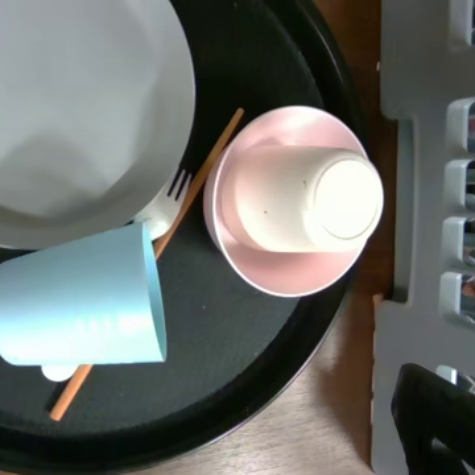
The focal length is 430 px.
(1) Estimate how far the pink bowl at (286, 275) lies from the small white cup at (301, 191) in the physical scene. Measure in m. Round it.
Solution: 0.07 m
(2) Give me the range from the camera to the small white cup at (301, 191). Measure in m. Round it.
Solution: 0.24 m
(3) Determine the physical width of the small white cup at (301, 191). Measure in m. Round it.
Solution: 0.06 m
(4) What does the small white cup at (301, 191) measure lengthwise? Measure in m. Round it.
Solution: 0.09 m
